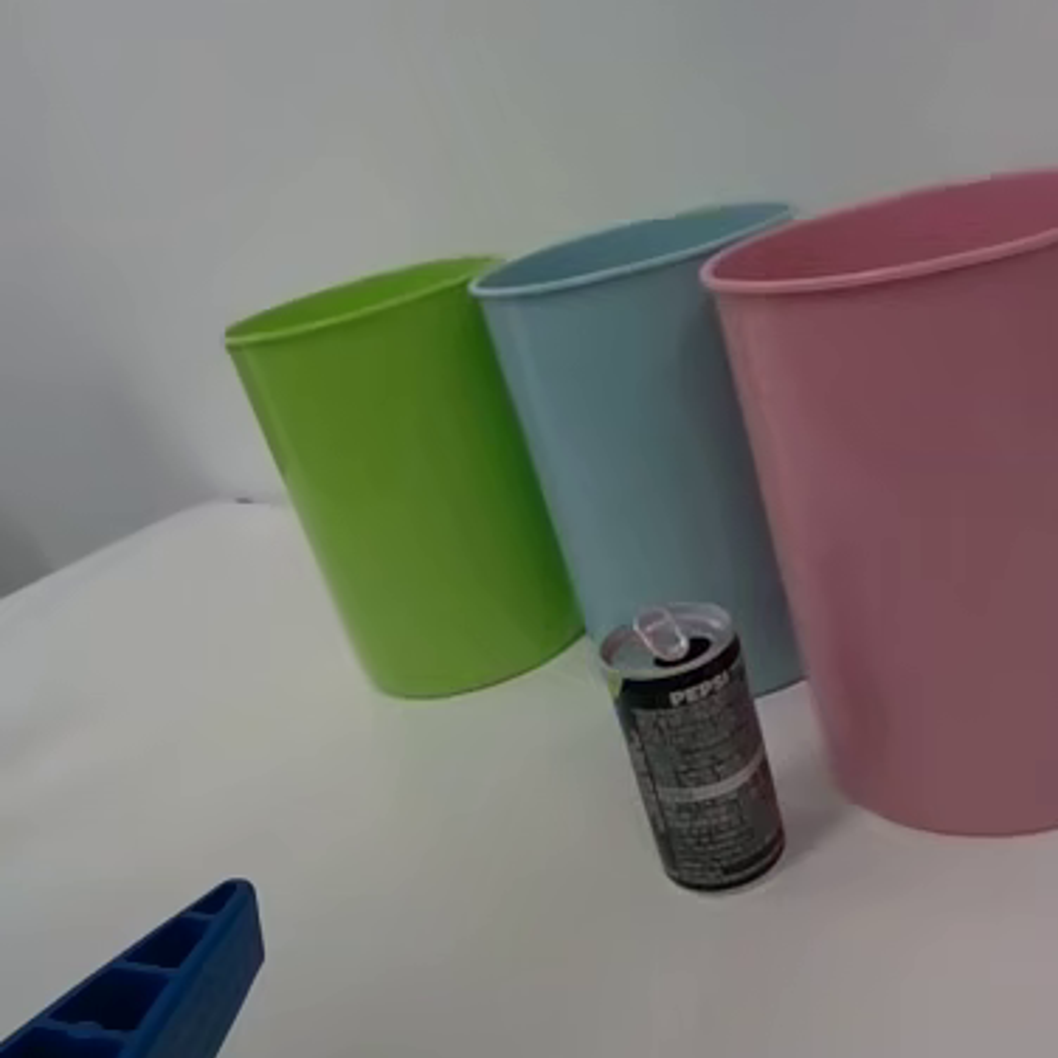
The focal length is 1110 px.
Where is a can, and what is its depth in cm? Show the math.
Location: (682, 696)
Edges: (659, 609), (737, 885)
Span in pixels = sqrt((737 - 659)^2 + (885 - 609)^2) = 287 px
True span: about 11.2 cm
Distance from the camera = focal length * true span / span in pixels = 1110 * 11.2 / 287 = 43.3 cm
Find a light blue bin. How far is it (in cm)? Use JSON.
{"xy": [620, 384], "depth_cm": 49.8}
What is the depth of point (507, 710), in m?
0.61
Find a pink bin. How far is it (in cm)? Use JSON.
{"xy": [963, 457], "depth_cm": 36.2}
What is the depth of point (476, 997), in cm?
41.5
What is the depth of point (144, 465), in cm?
117.4
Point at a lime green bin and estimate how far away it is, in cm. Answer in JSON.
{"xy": [395, 431], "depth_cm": 58.0}
